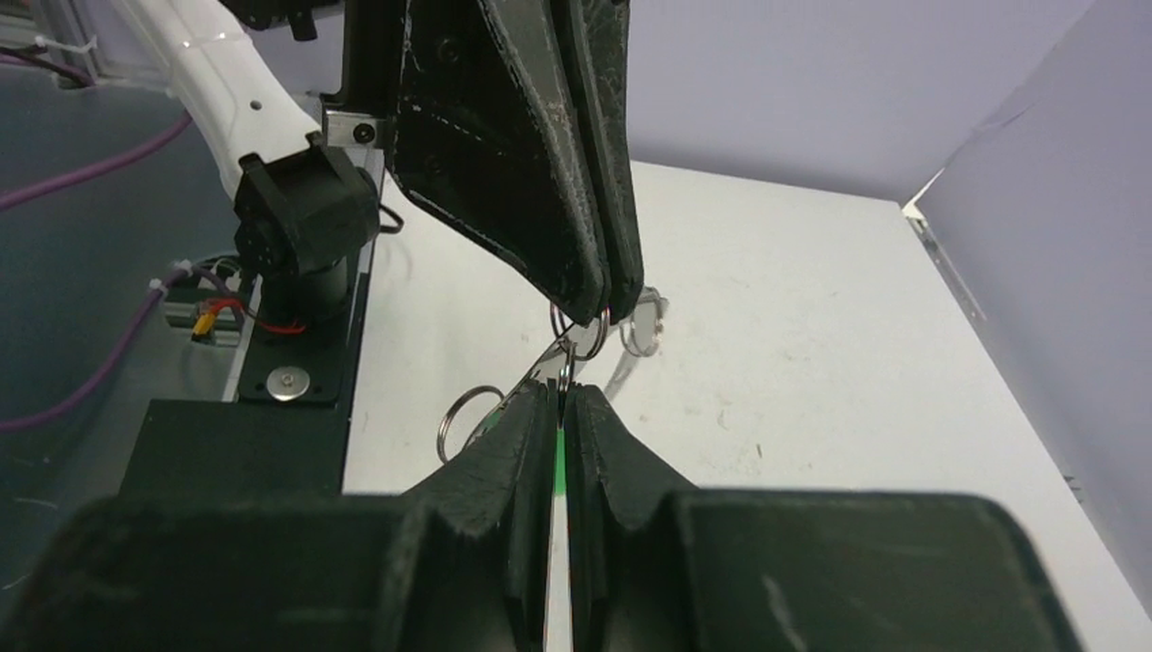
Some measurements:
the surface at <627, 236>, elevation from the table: 33.9 centimeters
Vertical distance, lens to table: 42.3 centimeters
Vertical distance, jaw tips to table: 29.7 centimeters
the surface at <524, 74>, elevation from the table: 35.6 centimeters
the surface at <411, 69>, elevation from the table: 33.7 centimeters
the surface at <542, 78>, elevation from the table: 35.6 centimeters
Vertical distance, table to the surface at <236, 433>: 0.0 centimeters
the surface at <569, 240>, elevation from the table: 33.7 centimeters
